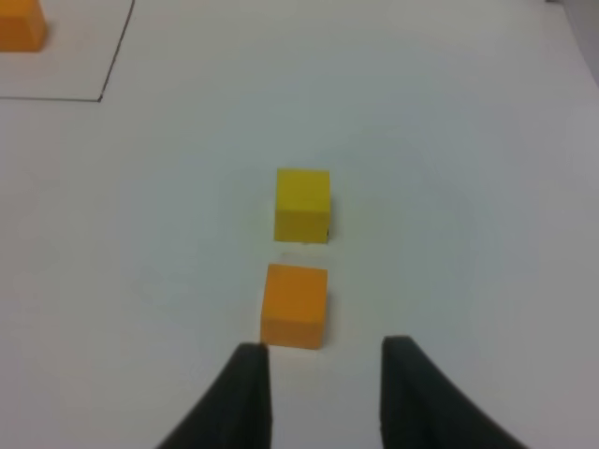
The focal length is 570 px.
Input: Not the pixel distance, the real one: how far is the spot at 110,21 from the spot at 123,23?
[a] 14 mm
[b] 30 mm
Output: [a] 14 mm
Input: Estimate how far from the lens the spot at 339,361 is.
[a] 45 mm
[b] 92 mm
[c] 188 mm
[d] 385 mm
Output: [d] 385 mm
Input: Say the depth of the spot at 123,23.
[a] 607 mm
[b] 927 mm
Output: [a] 607 mm
Input: Depth reading at the spot at 110,21?
[a] 2924 mm
[b] 1335 mm
[c] 609 mm
[d] 6404 mm
Output: [c] 609 mm
Input: Tell me the distance from the camera to the spot at 271,49.
[a] 597 mm
[b] 1131 mm
Output: [a] 597 mm
Input: The spot at 469,103 is how far from the camera?
[a] 177 mm
[b] 1000 mm
[c] 316 mm
[d] 562 mm
Output: [d] 562 mm
